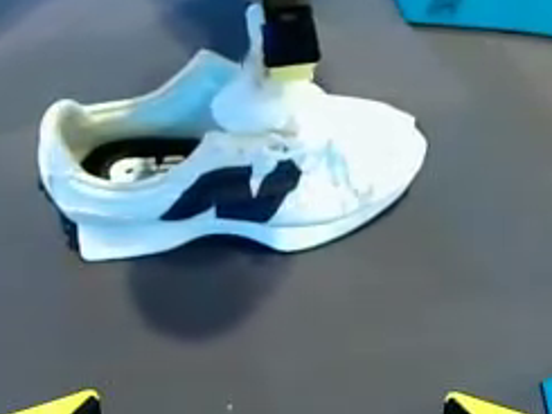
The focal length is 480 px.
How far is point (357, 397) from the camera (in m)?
0.318
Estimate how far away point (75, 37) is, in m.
0.462
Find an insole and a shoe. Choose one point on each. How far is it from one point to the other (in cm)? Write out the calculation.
Insole: pixel (138, 158), depth ≈ 34.3 cm
Shoe: pixel (282, 165), depth ≈ 31.6 cm
Difference in the image plane ≈ 10.7 cm
Depth difference = 34.3 − 31.6 = 2.7 cm
Total distance = √(difference in the image plane² + depth difference²) = √(10.7² + 2.7²) = 11.0 cm
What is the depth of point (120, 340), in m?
0.325
